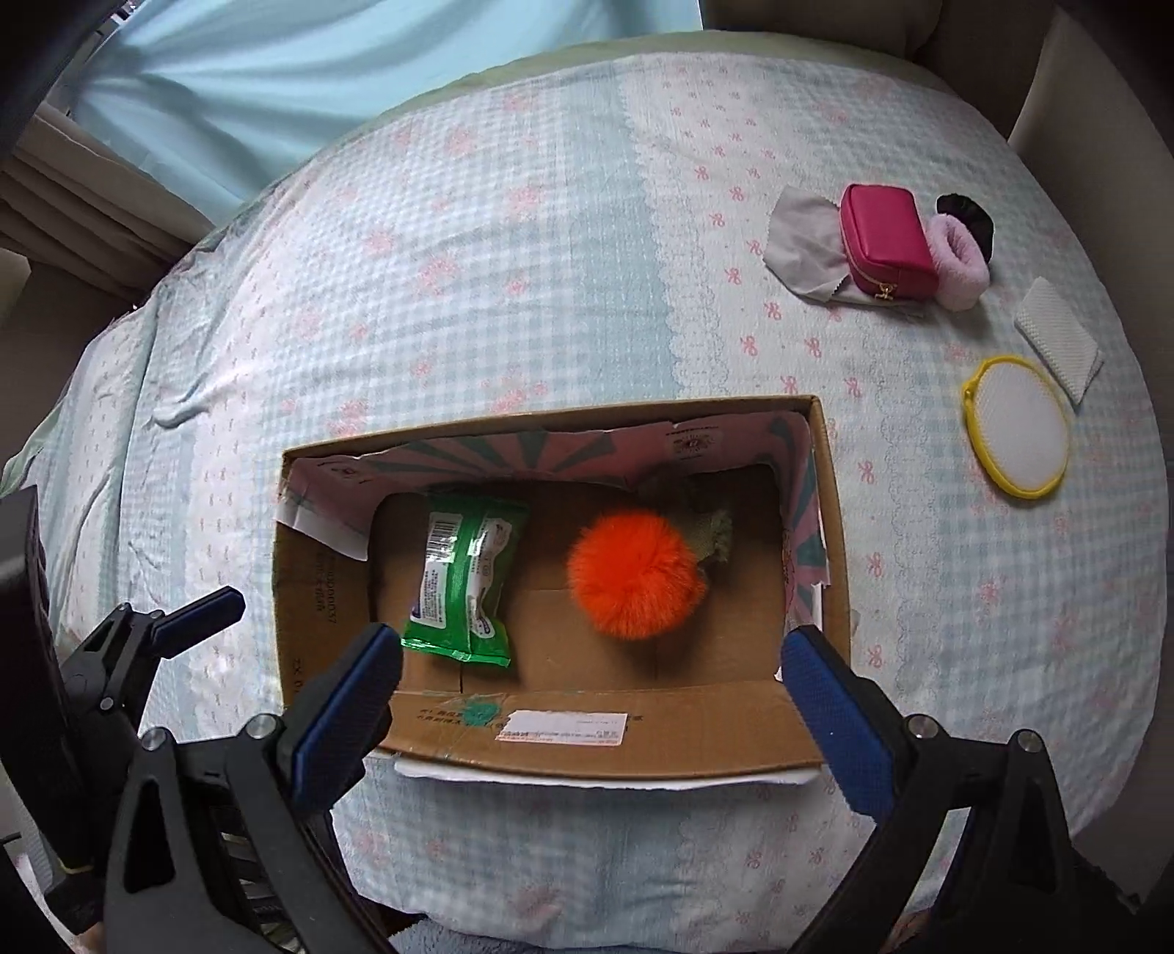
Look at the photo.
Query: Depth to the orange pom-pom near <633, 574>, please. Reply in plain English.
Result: The orange pom-pom near <633, 574> has a depth from the camera of 23.0 centimetres.
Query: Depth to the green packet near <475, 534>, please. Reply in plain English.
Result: The green packet near <475, 534> has a depth from the camera of 27.2 centimetres.
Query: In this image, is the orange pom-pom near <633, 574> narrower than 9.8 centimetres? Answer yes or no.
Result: Yes.
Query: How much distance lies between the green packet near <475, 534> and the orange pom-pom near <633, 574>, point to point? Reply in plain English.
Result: The Euclidean distance from the green packet near <475, 534> to the orange pom-pom near <633, 574> measures 10.4 centimetres.
